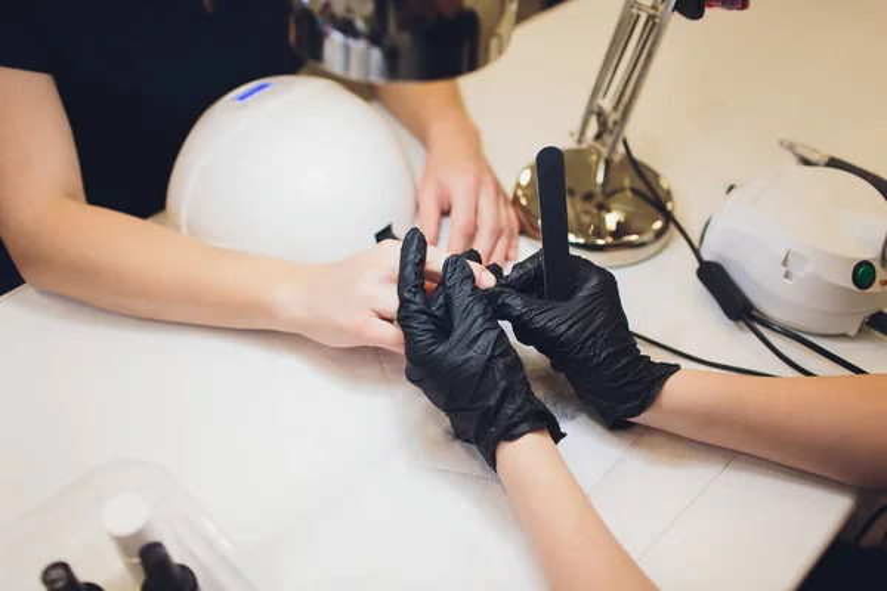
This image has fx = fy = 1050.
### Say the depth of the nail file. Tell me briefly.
93.4 centimeters or so.

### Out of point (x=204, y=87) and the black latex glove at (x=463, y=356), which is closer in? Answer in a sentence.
That's the black latex glove at (x=463, y=356).

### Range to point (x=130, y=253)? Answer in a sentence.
The depth is 105.6 centimeters.

